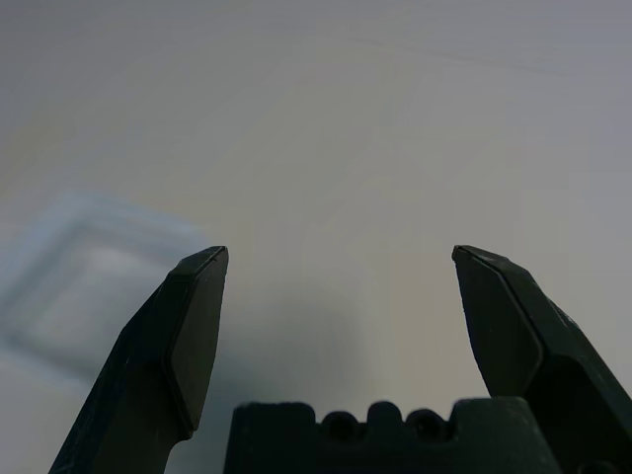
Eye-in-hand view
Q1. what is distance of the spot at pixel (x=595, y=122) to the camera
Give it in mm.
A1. 353

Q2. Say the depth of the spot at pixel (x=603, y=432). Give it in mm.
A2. 67

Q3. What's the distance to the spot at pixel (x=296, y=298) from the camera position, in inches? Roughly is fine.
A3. 10

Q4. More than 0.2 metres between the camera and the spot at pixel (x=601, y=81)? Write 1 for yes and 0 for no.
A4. 1

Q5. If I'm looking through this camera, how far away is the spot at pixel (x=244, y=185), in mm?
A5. 319

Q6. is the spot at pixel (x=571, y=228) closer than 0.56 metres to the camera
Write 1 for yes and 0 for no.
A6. 1

